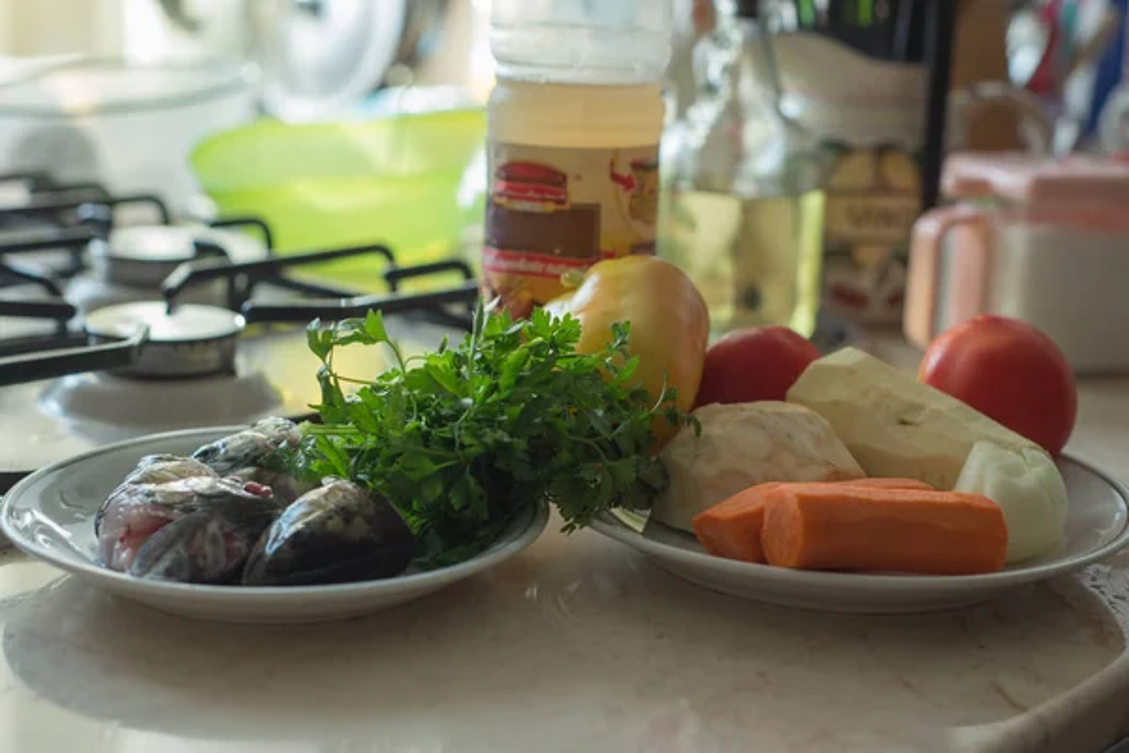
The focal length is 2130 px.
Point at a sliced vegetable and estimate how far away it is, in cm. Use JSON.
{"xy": [896, 418], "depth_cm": 89.4}
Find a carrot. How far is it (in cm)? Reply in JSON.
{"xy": [883, 529], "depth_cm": 80.5}
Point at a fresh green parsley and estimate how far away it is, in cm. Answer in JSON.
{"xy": [486, 430], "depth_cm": 81.1}
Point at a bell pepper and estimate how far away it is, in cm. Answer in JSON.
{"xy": [650, 322], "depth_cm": 89.6}
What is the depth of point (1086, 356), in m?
1.285
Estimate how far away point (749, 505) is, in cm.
82.0
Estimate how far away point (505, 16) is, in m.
1.211
